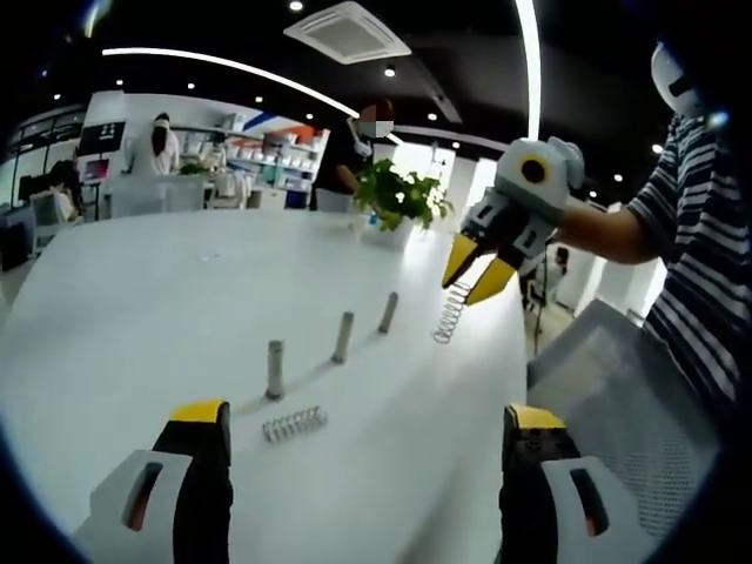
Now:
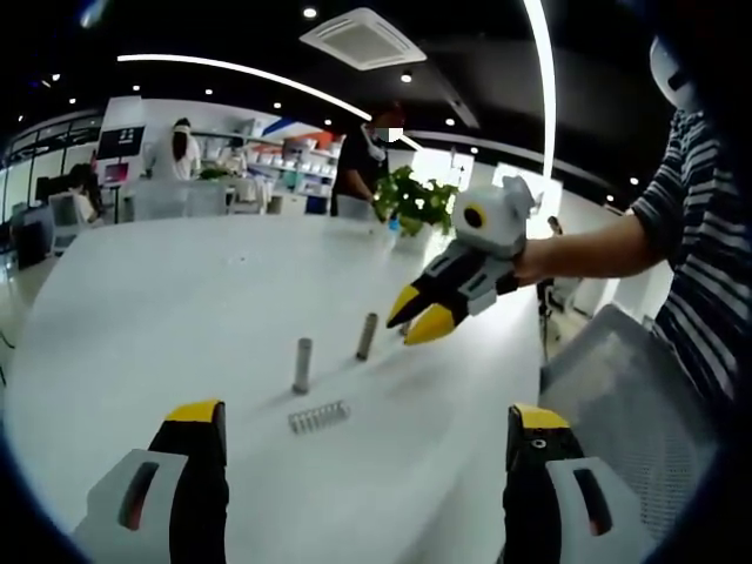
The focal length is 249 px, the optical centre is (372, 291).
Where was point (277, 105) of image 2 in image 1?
[259, 99]
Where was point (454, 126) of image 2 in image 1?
[436, 121]
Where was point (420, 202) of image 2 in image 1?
[400, 196]
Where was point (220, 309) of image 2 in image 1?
[192, 309]
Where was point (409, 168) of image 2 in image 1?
[390, 161]
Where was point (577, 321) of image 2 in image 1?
[559, 315]
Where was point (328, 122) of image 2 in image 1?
[309, 117]
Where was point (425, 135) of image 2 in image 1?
[407, 130]
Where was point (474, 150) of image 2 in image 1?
[455, 145]
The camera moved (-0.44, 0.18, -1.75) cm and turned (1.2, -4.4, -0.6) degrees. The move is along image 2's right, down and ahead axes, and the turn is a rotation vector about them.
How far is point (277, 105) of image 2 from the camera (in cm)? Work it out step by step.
Match in image 1: (259, 99)
Lens distortion: too large to triangulate
Depth ~ 364.6 cm
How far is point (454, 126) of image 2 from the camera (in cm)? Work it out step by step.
Match in image 1: (436, 121)
Lens distortion: too large to triangulate
Depth ~ 394.8 cm
